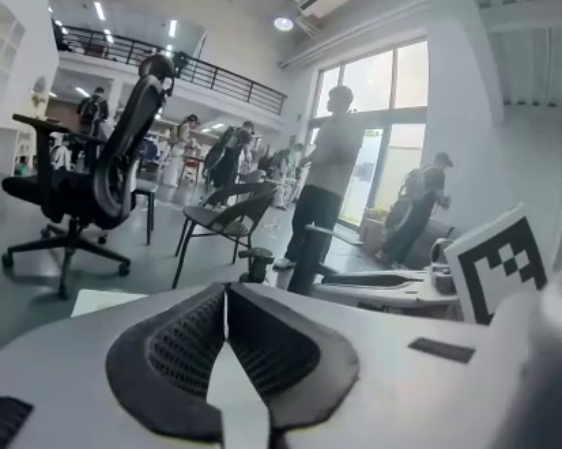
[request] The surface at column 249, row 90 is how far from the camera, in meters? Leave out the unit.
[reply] 5.33
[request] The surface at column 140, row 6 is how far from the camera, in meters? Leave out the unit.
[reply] 2.56
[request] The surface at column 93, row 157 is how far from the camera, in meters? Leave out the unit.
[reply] 0.84
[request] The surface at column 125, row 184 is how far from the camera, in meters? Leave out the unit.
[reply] 0.73
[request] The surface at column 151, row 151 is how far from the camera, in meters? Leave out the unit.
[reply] 4.03
